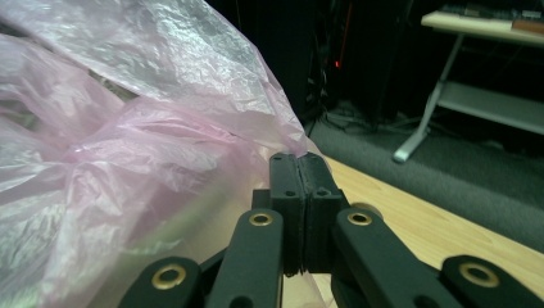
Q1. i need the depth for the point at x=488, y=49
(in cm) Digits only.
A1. 150.9

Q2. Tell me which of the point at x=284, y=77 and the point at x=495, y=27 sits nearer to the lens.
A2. point at x=495, y=27

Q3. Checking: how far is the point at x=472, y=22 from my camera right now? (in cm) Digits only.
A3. 117.3

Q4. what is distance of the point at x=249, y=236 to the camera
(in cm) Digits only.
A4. 6.6

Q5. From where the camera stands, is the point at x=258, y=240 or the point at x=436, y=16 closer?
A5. point at x=258, y=240

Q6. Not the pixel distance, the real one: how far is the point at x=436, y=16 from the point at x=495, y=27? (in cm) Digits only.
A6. 23.9

